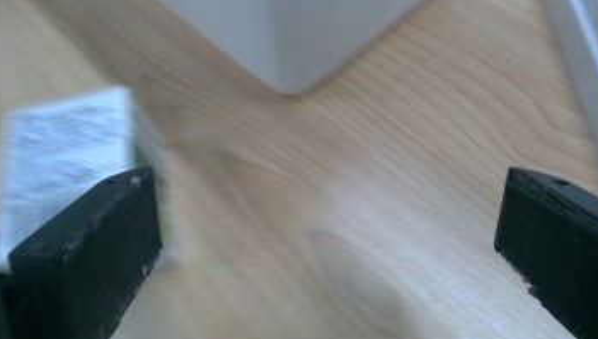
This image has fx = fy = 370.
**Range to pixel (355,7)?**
Depth: 6.5in.

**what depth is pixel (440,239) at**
About 6.2in from the camera.

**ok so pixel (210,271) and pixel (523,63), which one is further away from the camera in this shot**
It's pixel (523,63).

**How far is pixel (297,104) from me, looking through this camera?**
Depth: 7.6in.

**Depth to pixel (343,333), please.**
Its depth is about 5.6in.

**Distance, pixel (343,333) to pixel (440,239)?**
The distance is about 2.2in.

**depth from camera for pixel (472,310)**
Roughly 5.7in.

